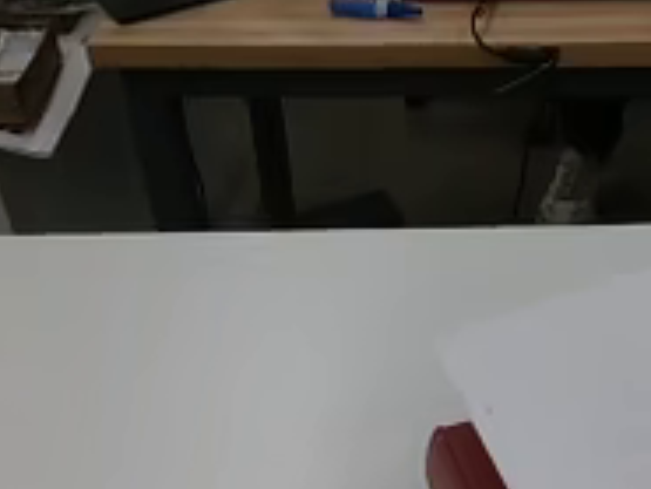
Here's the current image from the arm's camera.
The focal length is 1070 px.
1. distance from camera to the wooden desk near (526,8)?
1.23 m
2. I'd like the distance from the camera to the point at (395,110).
2.41 m
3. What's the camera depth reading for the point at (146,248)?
0.71 m
